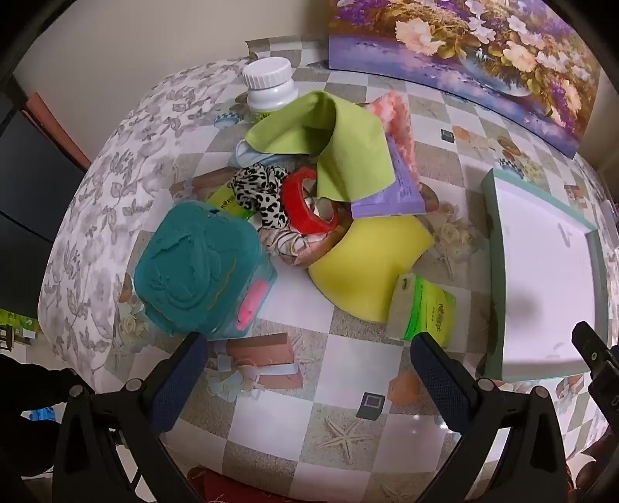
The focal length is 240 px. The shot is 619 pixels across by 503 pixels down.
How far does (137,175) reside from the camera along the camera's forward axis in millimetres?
276

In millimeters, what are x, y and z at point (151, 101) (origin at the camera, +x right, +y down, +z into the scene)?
(-366, -384, 361)

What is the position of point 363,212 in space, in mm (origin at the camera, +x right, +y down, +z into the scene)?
(42, -40, 174)

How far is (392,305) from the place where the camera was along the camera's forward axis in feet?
0.53

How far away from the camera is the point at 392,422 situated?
0.16 metres

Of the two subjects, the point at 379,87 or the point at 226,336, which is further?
the point at 379,87

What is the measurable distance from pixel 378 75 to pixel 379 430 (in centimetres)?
49.6

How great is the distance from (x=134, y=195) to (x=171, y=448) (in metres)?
0.33

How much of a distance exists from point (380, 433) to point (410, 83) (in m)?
0.49

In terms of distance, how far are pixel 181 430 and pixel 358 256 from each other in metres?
0.24

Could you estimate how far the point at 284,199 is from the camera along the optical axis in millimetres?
168

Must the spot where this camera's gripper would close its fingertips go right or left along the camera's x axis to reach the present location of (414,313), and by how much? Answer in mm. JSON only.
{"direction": "right", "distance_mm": 70}

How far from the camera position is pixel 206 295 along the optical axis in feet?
0.40

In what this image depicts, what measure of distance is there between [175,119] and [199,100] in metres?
0.06

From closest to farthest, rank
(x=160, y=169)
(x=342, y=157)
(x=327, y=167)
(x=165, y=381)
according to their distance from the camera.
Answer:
(x=165, y=381) → (x=342, y=157) → (x=327, y=167) → (x=160, y=169)

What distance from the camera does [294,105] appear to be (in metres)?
0.15

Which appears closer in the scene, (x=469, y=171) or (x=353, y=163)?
(x=353, y=163)

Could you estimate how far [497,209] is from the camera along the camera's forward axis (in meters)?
0.18

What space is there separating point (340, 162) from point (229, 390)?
207 mm

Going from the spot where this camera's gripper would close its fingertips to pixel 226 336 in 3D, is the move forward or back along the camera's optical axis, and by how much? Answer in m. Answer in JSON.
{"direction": "forward", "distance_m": 0.024}

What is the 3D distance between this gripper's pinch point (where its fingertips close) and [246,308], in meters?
0.05

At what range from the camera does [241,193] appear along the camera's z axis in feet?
0.55

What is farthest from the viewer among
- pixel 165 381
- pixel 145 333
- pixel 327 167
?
pixel 145 333

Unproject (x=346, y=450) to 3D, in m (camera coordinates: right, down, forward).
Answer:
(0.033, 0.159, 0.157)

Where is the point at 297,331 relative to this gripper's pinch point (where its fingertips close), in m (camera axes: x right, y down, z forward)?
(-0.009, 0.020, 0.064)

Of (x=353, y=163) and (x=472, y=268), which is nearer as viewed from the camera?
(x=353, y=163)

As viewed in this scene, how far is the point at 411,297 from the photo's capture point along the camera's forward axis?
5.77 inches
